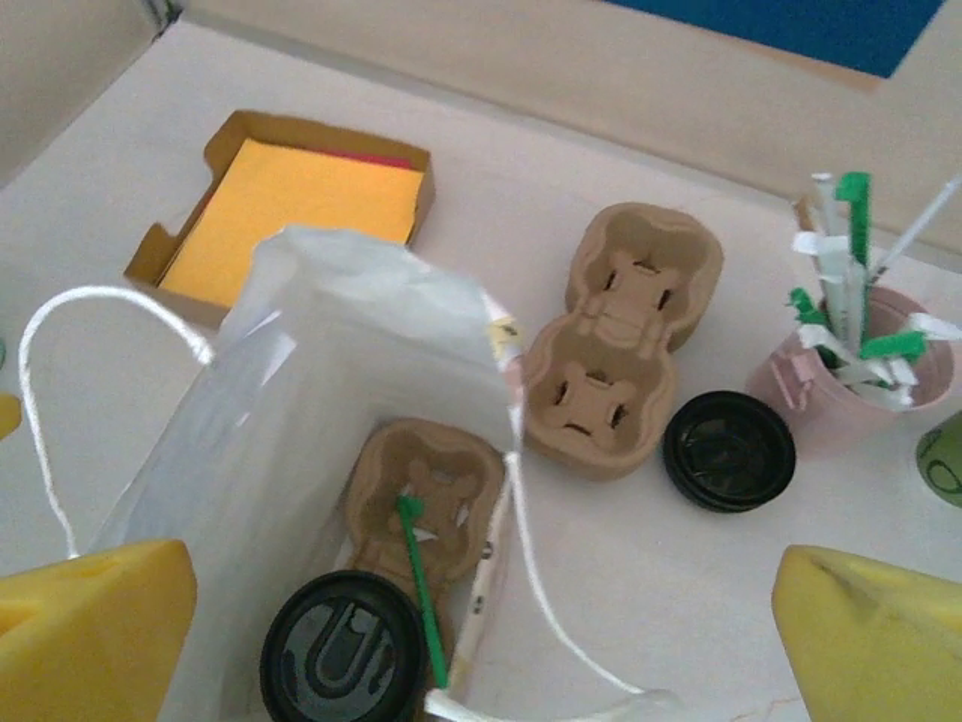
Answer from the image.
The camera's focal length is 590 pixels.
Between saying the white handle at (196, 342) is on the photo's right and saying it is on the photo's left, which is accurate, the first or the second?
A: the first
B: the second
B: the second
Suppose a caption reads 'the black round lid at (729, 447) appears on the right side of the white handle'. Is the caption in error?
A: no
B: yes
A: no
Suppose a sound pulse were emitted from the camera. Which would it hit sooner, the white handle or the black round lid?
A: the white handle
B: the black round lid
A: the white handle
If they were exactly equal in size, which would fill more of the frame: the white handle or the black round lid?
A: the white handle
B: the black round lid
A: the white handle
